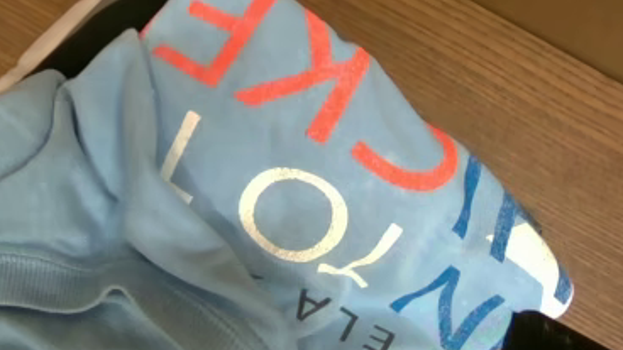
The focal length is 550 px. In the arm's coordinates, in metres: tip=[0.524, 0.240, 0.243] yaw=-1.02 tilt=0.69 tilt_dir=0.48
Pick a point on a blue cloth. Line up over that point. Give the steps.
Blue cloth: pixel (234, 251)
Going straight down, the gripper lands at: (224, 299)
Error right in the picture ~ 0.003 m
Error up in the picture ~ 0.016 m
Picture right, in the arm's axes = (cos(yaw), sin(yaw)) = (cos(-1.02), sin(-1.02)) = (0.523, -0.852)
Picture up, in the arm's axes = (-sin(yaw), cos(yaw)) = (0.852, 0.523)
Move = error right * picture right + error up * picture up = 0.003 * (0.523, -0.852) + 0.016 * (0.852, 0.523) = (0.015, 0.006) m
Target = tip + move = (0.524, 0.240) + (0.015, 0.006) = (0.539, 0.246) m
Distance to move = sqrt(0.015**2 + 0.006**2) = 0.016 m
Lined up before moving (within 0.02 m)? 0.016 < 0.02, so yes
